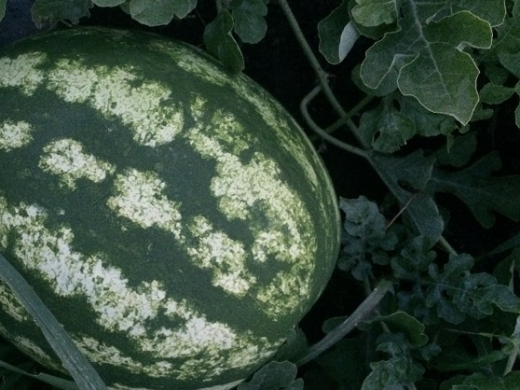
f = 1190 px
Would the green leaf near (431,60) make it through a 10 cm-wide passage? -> yep
